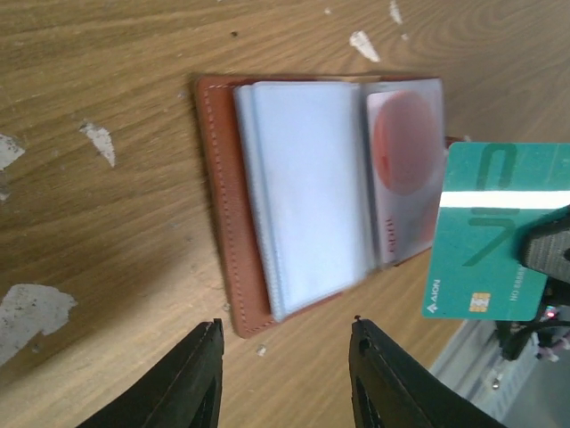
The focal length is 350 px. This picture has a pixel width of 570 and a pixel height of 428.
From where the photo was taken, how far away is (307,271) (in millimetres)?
153

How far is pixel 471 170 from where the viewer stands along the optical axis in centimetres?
14.4

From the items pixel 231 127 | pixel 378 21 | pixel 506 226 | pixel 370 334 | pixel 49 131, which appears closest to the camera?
pixel 370 334

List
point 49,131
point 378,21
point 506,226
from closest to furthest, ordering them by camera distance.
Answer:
point 49,131, point 506,226, point 378,21

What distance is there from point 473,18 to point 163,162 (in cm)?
24.1

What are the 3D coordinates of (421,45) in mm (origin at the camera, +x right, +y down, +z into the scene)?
(82, -103, 207)

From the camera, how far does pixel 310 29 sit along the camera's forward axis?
15.7 cm

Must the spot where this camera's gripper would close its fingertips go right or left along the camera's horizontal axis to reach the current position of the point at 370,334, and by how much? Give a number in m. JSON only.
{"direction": "right", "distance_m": 0.020}

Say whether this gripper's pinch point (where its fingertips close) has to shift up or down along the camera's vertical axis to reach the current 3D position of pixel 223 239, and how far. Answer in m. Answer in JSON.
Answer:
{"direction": "up", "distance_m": 0.026}

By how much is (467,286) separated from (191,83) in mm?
149

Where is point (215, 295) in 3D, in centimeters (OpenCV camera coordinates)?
(-2.7, 3.1, 13.9)

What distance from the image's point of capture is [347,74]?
17.3 cm

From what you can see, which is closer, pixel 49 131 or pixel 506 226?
pixel 49 131

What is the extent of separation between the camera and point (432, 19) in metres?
0.212

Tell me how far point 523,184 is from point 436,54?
0.378 feet

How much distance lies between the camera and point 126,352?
12.0cm

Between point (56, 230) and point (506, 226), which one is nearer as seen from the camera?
point (56, 230)

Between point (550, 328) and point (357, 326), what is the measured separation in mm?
398

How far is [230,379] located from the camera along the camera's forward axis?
0.146m

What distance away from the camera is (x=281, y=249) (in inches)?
5.65

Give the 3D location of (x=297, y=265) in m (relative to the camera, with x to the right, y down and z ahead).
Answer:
(0.006, 0.020, 0.149)

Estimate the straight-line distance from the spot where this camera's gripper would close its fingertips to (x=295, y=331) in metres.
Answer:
0.073

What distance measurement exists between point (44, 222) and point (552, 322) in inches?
17.55

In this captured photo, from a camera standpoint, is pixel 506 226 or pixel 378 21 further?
pixel 378 21

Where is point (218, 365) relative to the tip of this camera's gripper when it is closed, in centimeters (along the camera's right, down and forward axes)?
(-1.9, 0.7, 0.2)

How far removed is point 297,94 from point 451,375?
0.237 m

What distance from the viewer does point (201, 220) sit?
13.3cm
